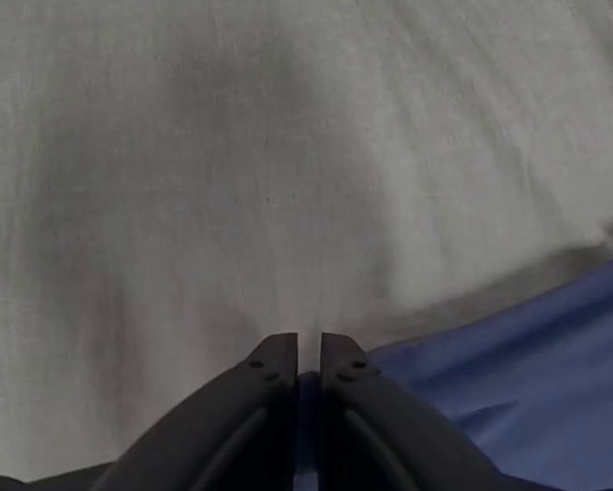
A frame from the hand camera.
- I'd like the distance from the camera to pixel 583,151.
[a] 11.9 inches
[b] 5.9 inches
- b
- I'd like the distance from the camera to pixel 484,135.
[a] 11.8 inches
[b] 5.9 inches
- b
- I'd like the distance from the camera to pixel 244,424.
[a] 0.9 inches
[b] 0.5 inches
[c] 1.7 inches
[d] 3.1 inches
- d
